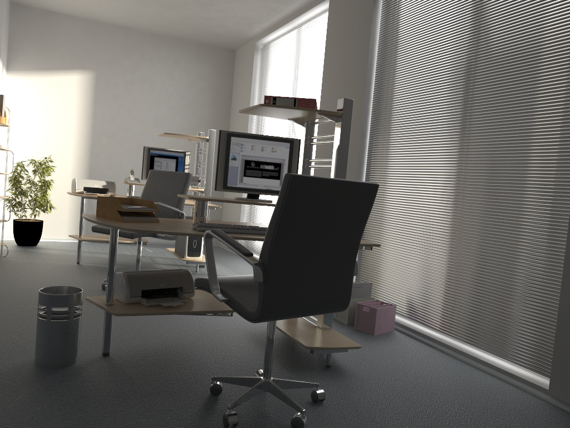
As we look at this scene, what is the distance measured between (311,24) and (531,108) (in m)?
3.19

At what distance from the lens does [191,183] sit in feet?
18.3

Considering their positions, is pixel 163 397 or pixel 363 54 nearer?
pixel 163 397

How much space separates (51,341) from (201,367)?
759 millimetres

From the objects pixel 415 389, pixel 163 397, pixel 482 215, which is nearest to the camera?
pixel 163 397

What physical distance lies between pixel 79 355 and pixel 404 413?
170cm

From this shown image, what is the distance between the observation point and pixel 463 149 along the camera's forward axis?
11.0 ft

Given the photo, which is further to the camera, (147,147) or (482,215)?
(147,147)

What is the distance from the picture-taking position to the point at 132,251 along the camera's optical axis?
637 centimetres

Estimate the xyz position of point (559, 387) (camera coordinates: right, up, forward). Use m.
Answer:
(1.42, -0.90, 2.56)

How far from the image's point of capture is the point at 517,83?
2.98 metres

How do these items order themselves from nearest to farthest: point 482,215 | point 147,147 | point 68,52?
1. point 482,215
2. point 147,147
3. point 68,52

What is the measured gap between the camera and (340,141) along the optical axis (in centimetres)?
301

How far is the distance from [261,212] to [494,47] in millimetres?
4076

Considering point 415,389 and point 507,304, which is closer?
point 415,389

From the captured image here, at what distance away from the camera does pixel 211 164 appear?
555 centimetres

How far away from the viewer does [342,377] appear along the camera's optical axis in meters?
2.66

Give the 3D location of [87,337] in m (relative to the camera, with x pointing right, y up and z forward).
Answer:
(-1.17, -0.74, 2.93)

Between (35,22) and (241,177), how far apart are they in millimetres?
4907

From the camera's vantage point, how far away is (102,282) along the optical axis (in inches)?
174

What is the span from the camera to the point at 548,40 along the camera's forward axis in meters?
2.80

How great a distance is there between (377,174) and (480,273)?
1352 mm

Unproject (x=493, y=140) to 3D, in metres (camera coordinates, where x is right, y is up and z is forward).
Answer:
(1.32, 0.47, 3.12)
